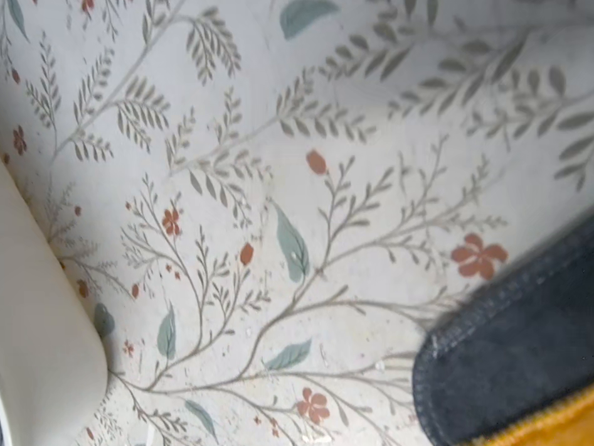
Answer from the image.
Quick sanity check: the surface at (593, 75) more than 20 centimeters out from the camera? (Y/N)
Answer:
N
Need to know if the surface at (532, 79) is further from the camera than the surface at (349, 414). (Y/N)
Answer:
N
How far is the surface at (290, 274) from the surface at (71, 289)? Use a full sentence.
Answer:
The real-world distance between the surface at (290, 274) and the surface at (71, 289) is approximately 15.9 centimeters.
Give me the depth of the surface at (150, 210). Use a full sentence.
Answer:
Measured from the camera, the surface at (150, 210) is 21.5 centimeters away.
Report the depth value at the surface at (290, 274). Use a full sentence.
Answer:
The range from the camera to the surface at (290, 274) is 17.6 centimeters.
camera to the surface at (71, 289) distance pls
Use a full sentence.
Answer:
Looking through the camera, the surface at (71, 289) is about 25.1 centimeters away.
